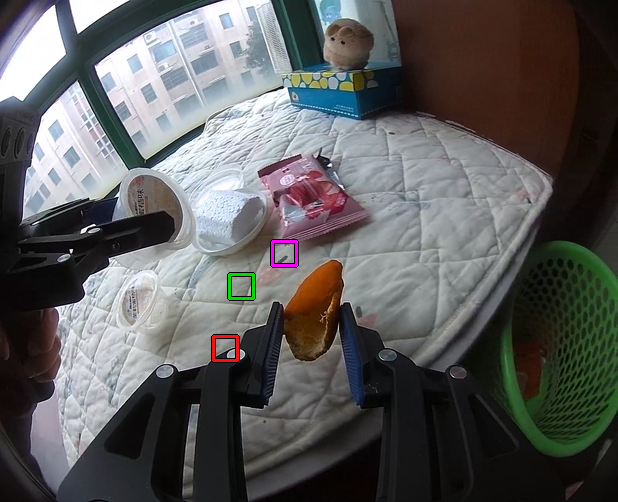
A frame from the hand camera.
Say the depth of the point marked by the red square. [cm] 17.1 centimetres
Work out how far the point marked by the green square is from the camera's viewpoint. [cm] 20.6 centimetres
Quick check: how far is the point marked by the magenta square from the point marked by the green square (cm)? 4.9 centimetres
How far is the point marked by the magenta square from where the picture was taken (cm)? 21.6 centimetres
